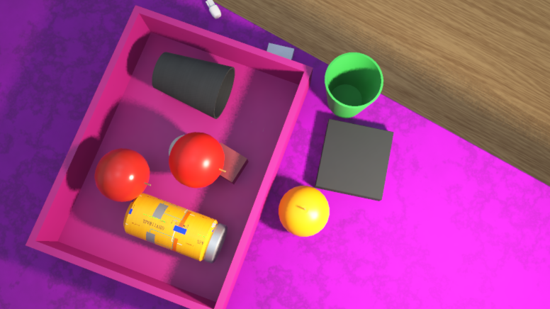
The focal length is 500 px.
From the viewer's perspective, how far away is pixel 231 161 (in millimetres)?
791

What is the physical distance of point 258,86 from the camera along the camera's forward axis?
84.3 cm

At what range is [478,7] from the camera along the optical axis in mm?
1547

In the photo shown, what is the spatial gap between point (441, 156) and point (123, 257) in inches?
21.31

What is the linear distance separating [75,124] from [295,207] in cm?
39.9

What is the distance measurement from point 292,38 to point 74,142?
925mm

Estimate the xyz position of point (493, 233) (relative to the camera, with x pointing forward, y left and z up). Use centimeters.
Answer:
(79.4, -35.4, -12.8)

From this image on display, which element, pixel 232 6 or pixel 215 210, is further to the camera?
pixel 232 6

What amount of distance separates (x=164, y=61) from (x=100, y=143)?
0.179 metres

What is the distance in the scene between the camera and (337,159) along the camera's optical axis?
793mm

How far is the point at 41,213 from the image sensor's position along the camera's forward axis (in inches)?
29.10

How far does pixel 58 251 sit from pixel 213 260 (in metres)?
0.223

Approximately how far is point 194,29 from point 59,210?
0.349 meters

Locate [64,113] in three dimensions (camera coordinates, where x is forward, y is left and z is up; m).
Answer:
(0.844, 0.353, 0.070)

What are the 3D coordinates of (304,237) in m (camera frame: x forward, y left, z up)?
(0.799, -0.047, -0.134)

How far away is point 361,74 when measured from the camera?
2.593 ft

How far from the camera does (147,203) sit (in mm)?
752

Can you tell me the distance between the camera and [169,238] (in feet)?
2.423

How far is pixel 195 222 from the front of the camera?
743 millimetres
